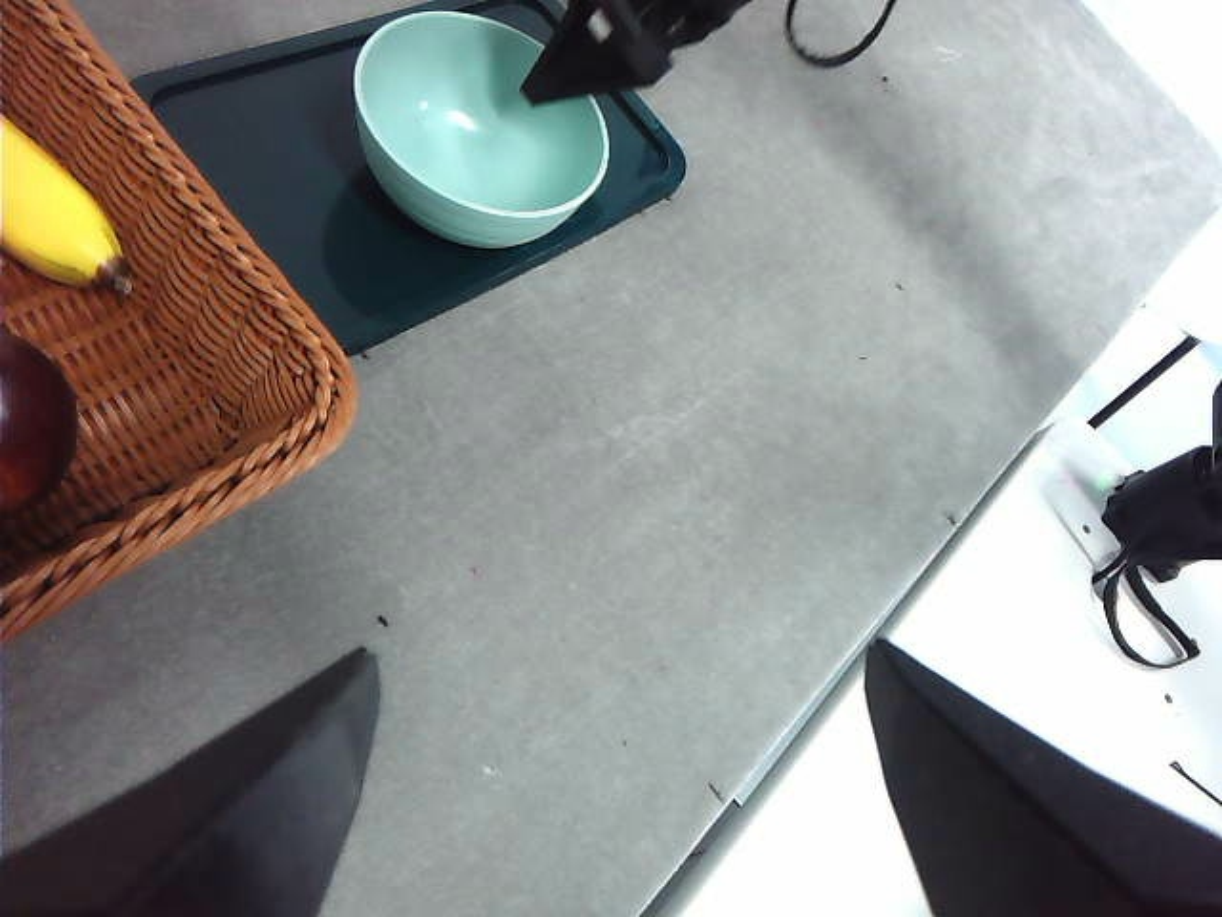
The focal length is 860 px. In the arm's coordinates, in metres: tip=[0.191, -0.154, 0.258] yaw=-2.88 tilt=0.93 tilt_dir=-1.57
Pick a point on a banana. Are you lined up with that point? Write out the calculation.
Banana: at (56, 214)
Where the gripper would land if lowered vertically: (413, 854)
Error right in the picture ~ -0.161 m
Error up in the picture ~ 0.198 m
Picture right, in the arm's axes = (cos(yaw), sin(yaw)) = (cos(-2.88), sin(-2.88)) = (-0.966, -0.259)
Picture up, in the arm's axes = (-sin(yaw), cos(yaw)) = (0.259, -0.966)
Move = error right * picture right + error up * picture up = -0.161 * (-0.966, -0.259) + 0.198 * (0.259, -0.966) = (0.207, -0.150) m
Target = tip + move = (0.191, -0.154) + (0.207, -0.150) = (0.398, -0.304) m
Length of the move = sqrt(0.207**2 + (-0.150)**2) = 0.256 m
Lined up (within 0.02 m)? 0.256 >= 0.02, so no
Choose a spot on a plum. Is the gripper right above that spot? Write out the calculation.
Plum: at (29, 423)
Where the gripper would land if lowered vertically: (413, 854)
Error right in the picture ~ -0.143 m
Error up in the picture ~ 0.112 m
Picture right, in the arm's axes = (cos(yaw), sin(yaw)) = (cos(-2.88), sin(-2.88)) = (-0.966, -0.259)
Picture up, in the arm's axes = (-sin(yaw), cos(yaw)) = (0.259, -0.966)
Move = error right * picture right + error up * picture up = -0.143 * (-0.966, -0.259) + 0.112 * (0.259, -0.966) = (0.167, -0.071) m
Target = tip + move = (0.191, -0.154) + (0.167, -0.071) = (0.358, -0.225) m
Length of the move = sqrt(0.167**2 + (-0.071)**2) = 0.181 m
Lined up (within 0.02 m)? 0.181 >= 0.02, so no
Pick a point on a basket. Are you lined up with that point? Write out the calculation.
Basket: at (212, 344)
Where the gripper would land if lowered vertically: (413, 854)
Error right in the picture ~ -0.104 m
Error up in the picture ~ 0.173 m
Picture right, in the arm's axes = (cos(yaw), sin(yaw)) = (cos(-2.88), sin(-2.88)) = (-0.966, -0.259)
Picture up, in the arm's axes = (-sin(yaw), cos(yaw)) = (0.259, -0.966)
Move = error right * picture right + error up * picture up = -0.104 * (-0.966, -0.259) + 0.173 * (0.259, -0.966) = (0.145, -0.140) m
Target = tip + move = (0.191, -0.154) + (0.145, -0.140) = (0.336, -0.294) m
Length of the move = sqrt(0.145**2 + (-0.140)**2) = 0.202 m
Lined up (within 0.02 m)? 0.202 >= 0.02, so no
